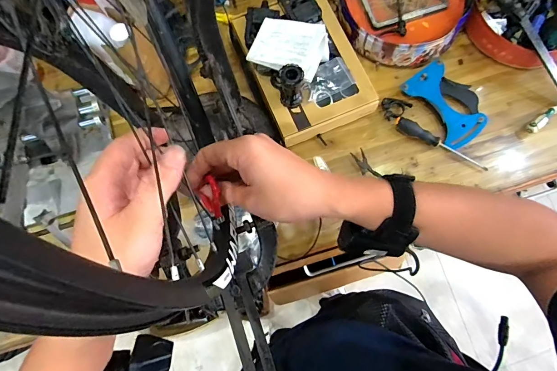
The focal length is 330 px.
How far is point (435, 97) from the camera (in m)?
0.734
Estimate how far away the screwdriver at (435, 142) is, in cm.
72.4
